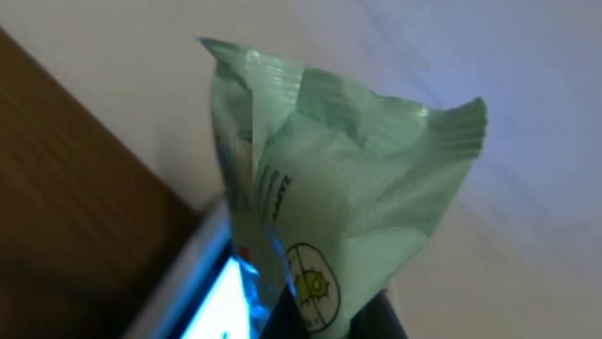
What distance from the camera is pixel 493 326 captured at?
28.0 centimetres

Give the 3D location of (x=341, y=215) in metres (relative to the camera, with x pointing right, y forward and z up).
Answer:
(0.006, 0.074, -0.007)

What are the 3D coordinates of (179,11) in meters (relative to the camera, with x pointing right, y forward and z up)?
(-0.057, 0.229, 0.074)

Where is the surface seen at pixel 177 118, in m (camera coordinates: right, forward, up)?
(-0.063, 0.257, 0.026)

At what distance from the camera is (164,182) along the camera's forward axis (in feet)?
0.908

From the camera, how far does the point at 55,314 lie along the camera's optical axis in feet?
0.647

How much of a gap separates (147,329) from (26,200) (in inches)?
4.27

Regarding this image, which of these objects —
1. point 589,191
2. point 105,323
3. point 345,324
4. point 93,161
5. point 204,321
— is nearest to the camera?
point 345,324

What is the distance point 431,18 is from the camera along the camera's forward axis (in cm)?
20.7

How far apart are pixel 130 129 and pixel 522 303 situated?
234mm

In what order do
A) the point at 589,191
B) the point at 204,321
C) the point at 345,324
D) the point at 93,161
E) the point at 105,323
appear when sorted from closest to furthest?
1. the point at 345,324
2. the point at 204,321
3. the point at 105,323
4. the point at 589,191
5. the point at 93,161

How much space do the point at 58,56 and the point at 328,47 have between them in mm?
140

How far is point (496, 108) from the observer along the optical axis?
220 mm

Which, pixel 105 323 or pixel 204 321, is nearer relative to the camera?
pixel 204 321

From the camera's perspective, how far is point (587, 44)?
0.198 metres

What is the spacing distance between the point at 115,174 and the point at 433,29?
172 mm

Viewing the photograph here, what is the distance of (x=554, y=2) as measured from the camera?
194 millimetres

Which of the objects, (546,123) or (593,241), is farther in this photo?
(593,241)

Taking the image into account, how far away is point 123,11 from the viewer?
23.5cm

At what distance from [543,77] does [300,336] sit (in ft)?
0.605

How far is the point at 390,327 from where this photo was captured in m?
0.075

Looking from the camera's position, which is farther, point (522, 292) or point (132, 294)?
point (522, 292)

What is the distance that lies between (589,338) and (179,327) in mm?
240
